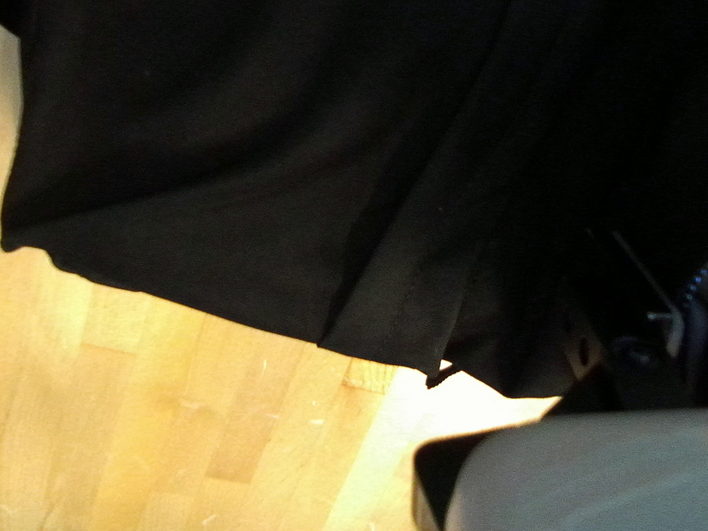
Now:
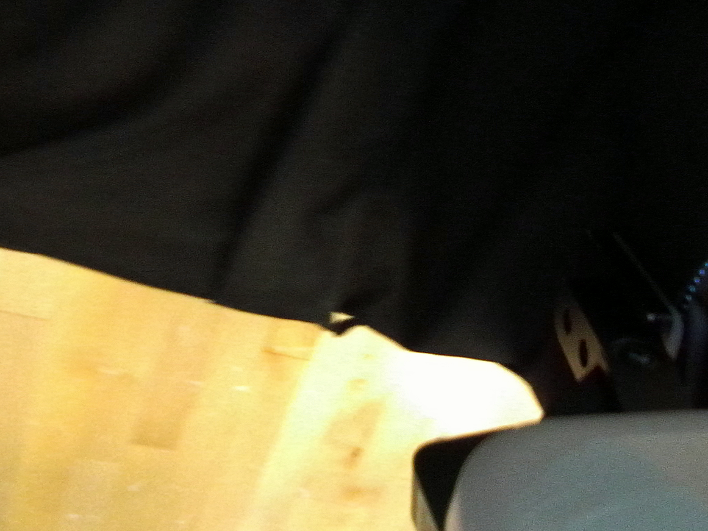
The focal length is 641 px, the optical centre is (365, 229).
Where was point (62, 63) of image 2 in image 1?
[192, 111]
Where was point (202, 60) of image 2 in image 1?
[332, 108]
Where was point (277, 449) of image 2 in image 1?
[349, 482]
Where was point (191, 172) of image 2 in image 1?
[310, 215]
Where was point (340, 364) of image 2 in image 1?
[414, 398]
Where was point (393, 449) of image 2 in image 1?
hidden
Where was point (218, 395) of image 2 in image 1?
[293, 429]
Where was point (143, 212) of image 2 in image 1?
[260, 254]
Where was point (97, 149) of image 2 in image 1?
[222, 193]
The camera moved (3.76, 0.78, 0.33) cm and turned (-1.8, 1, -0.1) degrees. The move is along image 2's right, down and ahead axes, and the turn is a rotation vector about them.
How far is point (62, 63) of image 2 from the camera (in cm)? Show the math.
Match in image 1: (192, 111)
Lens distortion: small
Without the rotation = (192, 111) rotated by (1.8, -1, 0.1) degrees = (179, 89)
Shift in x = 179 - 62 = 117 px
Pixels from centre = 179 - 365 = -186 px
Depth = (focal length * move right - pixels from centre * move ahead) / shift = (641 * 3.76 - (-186) * 0.33) / 117 = (2410.16 - (-61.38)) / 117 = 2471.54 / 117 = 21.1 cm
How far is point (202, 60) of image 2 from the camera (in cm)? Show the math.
Match in image 1: (332, 108)
Lens distortion: small
Without the rotation = (332, 108) rotated by (1.8, -1, 0.1) degrees = (321, 87)
Shift in x = 321 - 202 = 119 px
Pixels from centre = 321 - 365 = -44 px
Depth = (focal length * move right - pixels from centre * move ahead) / shift = (641 * 3.76 - (-44) * 0.33) / 119 = (2410.16 - (-14.52)) / 119 = 2424.68 / 119 = 20.4 cm
